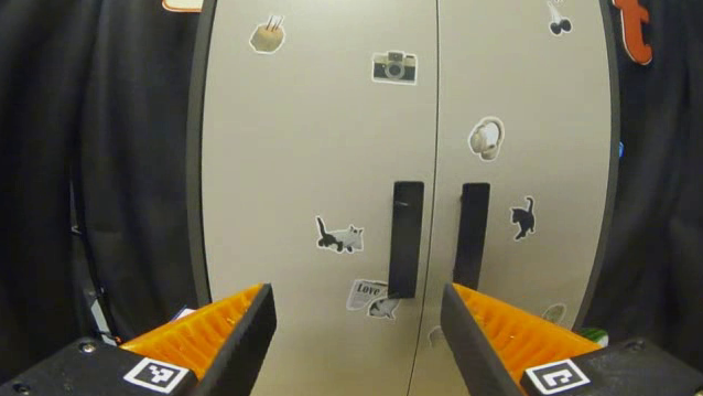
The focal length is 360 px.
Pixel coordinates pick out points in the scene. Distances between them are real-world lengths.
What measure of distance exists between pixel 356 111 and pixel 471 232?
0.592 ft

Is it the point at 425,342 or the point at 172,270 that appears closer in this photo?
the point at 425,342

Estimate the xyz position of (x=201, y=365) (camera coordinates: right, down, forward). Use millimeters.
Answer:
(-45, 60, 89)

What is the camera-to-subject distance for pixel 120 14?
562 millimetres

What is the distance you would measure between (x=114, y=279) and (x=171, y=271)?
154 mm

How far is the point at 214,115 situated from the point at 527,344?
34.3 cm

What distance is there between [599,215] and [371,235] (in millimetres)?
296

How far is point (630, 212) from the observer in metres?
0.815

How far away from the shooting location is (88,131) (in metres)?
0.594

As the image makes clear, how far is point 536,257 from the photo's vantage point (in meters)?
0.383

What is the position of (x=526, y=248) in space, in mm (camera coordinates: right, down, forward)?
(203, 76, 378)

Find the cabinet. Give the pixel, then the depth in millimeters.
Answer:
[408, 152], 349 millimeters

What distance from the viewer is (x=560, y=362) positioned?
76mm

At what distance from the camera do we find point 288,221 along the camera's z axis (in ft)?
1.177

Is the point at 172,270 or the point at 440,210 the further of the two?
the point at 172,270

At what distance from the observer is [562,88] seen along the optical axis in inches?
13.37

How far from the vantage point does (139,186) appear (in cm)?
68.2
